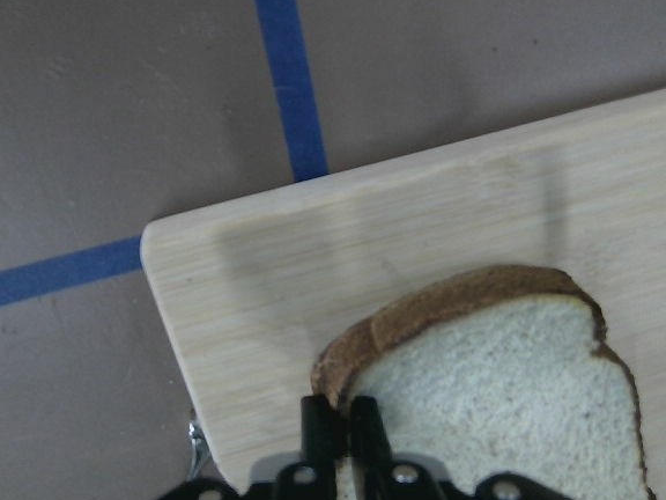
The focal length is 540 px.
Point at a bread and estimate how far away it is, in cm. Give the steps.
Pixel: (493, 374)
Opposite edges: (321, 356), (636, 398)
Span in pixels = √((636 - 321)² + (398 - 356)²) = 318 px
Actual span ≈ 9.5 cm
Depth = focal length · actual span / span in pixels = 540 · 9.5 / 318 = 16.1 cm
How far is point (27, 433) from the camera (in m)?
0.161
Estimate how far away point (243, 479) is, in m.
0.163
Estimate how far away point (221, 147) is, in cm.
13.7
